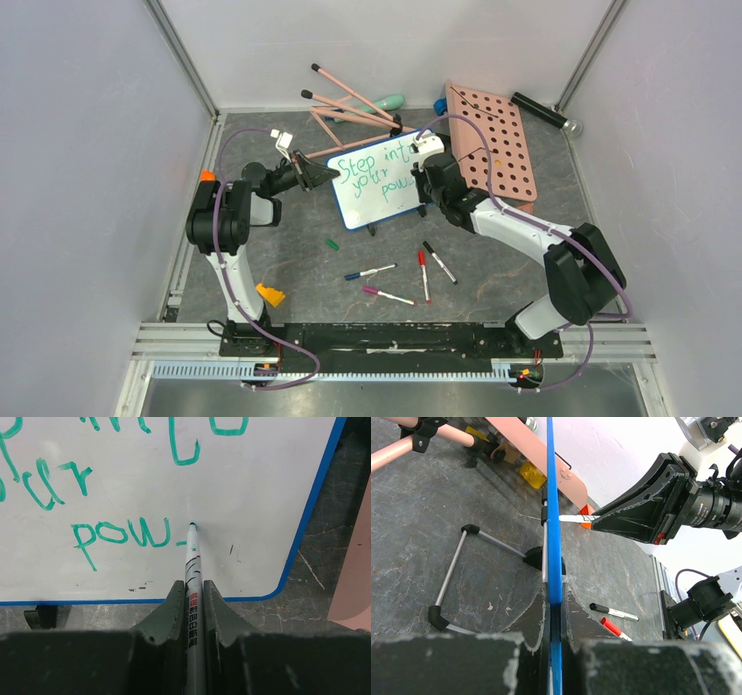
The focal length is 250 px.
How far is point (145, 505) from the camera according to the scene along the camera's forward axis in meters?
0.17

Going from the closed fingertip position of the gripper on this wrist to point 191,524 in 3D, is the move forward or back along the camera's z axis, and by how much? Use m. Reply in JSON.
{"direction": "forward", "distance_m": 0.032}

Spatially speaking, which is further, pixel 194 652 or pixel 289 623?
pixel 289 623

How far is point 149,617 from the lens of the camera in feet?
0.29

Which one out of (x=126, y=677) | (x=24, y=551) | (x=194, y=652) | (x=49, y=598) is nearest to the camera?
(x=126, y=677)

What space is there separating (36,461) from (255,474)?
0.437 feet

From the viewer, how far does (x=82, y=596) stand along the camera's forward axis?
23.9 centimetres

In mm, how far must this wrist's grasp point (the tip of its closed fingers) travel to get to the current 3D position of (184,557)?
59

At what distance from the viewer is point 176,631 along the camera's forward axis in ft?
0.24

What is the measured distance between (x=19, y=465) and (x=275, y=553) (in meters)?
0.19

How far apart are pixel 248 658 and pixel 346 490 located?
0.31m

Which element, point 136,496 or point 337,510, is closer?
point 136,496

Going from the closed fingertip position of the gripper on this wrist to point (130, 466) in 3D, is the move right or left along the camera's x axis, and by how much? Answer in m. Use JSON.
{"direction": "left", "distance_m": 0.040}

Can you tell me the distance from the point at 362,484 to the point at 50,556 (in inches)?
12.76

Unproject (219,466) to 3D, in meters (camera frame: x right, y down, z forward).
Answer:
(0.021, -0.056, 0.154)

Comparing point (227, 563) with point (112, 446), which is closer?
point (112, 446)

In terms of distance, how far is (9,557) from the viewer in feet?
0.67

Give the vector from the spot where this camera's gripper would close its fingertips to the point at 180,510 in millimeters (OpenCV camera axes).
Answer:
(-10, -50, 26)

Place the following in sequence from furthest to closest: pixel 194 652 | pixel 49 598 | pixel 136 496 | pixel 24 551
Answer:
pixel 49 598 > pixel 24 551 > pixel 136 496 > pixel 194 652

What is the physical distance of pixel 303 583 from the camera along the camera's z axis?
10.27 inches

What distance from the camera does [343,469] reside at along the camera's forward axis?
27.4cm

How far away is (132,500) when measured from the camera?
0.17 metres

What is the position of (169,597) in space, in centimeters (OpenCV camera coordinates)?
(-0.7, 1.8, 11.0)

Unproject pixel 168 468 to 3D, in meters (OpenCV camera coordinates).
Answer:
(-0.010, -0.054, 0.156)

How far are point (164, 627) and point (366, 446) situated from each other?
1.077 ft

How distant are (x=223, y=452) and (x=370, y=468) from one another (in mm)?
228

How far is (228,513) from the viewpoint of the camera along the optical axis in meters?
0.18
